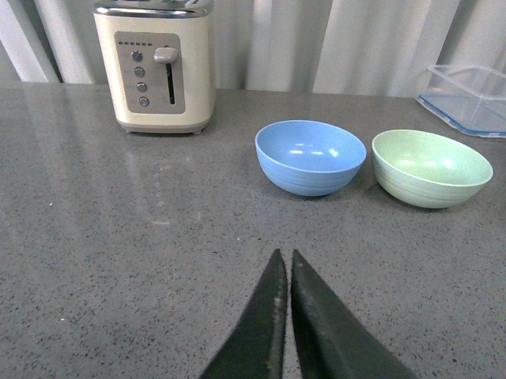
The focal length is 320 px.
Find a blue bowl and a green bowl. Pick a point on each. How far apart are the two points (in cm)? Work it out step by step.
Blue bowl: at (310, 158), depth ~ 42.9 cm
Green bowl: at (428, 170), depth ~ 41.7 cm
Offset across the image ~ 15.6 cm
Depth offset = 42.9 - 41.7 = 1.2 cm
Distance = sqrt(offset across the image**2 + depth offset**2) = sqrt(15.6**2 + 1.2**2) = 15.6 cm
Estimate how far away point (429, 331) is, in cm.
24.6
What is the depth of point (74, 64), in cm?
67.9
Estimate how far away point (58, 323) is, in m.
0.238
